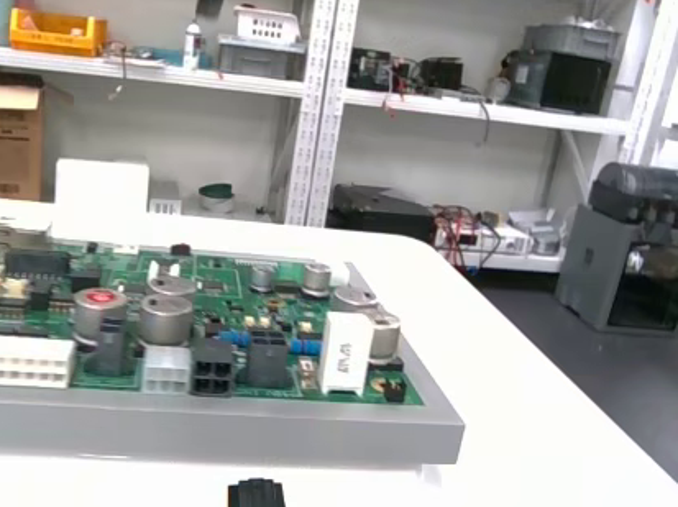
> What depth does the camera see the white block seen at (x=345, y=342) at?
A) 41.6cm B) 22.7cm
B
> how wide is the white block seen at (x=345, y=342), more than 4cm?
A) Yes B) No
B
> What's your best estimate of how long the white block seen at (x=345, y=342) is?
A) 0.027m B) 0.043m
A
